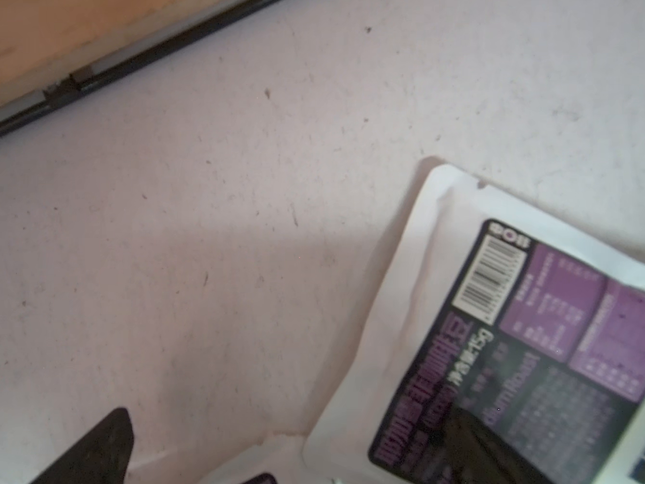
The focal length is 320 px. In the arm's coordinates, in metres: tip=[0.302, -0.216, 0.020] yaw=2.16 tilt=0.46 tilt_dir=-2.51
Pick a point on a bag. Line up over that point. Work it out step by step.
Bag: at (591, 354)
Spot straight below the gripper: (287, 409)
Error right in the picture ≈ 0.086 m
Error up in the picture ≈ 0.021 m
Picture right, in the arm's axes = (cos(yaw), sin(yaw)) = (cos(2.16), sin(2.16)) = (-0.556, 0.831)
Picture up, in the arm's axes = (-sin(yaw), cos(yaw)) = (-0.831, -0.556)
Move = error right · picture right + error up · picture up = 0.086 · (-0.556, 0.831) + 0.021 · (-0.831, -0.556) = (-0.065, 0.060) m
Goal = tip + move = (0.302, -0.216) + (-0.065, 0.060) = (0.237, -0.156) m
Length of the move = √((-0.065)² + 0.060²) = 0.088 m
Lined up before moving (within 0.02 m)? 0.088 ≥ 0.02, so no
